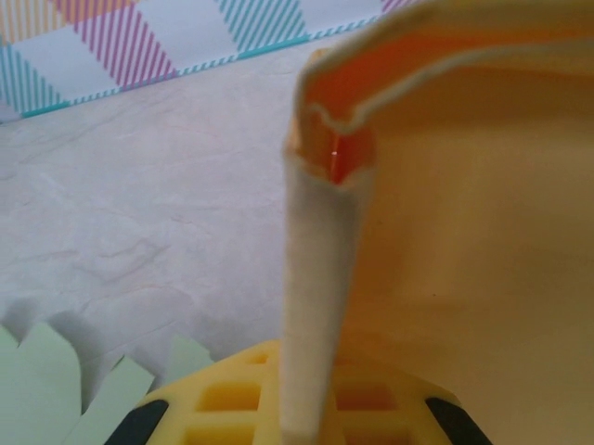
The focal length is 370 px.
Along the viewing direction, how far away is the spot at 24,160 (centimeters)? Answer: about 44.5 cm
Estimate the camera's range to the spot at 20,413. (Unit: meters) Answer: about 0.269 m
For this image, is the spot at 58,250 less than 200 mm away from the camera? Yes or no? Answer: no
